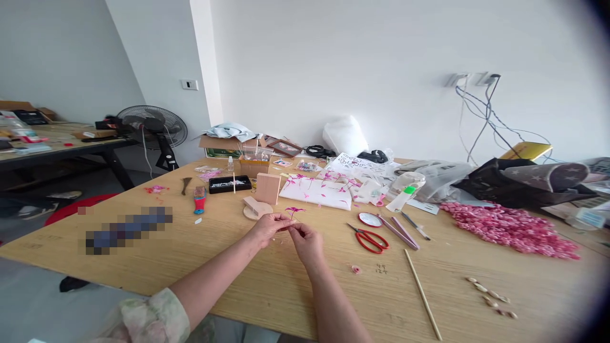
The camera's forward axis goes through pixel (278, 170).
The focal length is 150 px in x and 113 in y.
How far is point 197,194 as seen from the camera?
20.39 inches

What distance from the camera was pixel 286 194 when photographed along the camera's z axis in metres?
0.600

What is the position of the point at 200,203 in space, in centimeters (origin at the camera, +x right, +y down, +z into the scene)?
(-26.8, 14.9, 51.3)

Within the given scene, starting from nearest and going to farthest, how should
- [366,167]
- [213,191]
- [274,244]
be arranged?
1. [274,244]
2. [213,191]
3. [366,167]

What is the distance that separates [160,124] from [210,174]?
72.1cm

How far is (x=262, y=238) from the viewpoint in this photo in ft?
0.993

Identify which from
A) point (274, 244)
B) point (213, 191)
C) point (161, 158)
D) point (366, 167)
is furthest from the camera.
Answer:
point (161, 158)

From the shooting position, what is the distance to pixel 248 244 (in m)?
0.290

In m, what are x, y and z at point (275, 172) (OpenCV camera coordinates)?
(-0.014, 0.015, 0.812)

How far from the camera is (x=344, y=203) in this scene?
1.778ft

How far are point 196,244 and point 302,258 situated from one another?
0.863 ft

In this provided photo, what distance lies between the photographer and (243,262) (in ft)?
0.906

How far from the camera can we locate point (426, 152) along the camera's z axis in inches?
40.77

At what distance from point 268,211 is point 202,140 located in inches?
25.80

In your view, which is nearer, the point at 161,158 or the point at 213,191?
the point at 213,191

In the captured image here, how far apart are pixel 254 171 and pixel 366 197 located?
491 millimetres

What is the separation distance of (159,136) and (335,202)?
4.111ft

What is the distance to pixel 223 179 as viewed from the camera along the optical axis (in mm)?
664

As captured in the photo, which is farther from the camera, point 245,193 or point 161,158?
point 161,158

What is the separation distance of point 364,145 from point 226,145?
988mm

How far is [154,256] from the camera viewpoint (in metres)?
0.340

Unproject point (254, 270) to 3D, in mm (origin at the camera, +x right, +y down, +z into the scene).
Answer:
(-52, 287, 322)
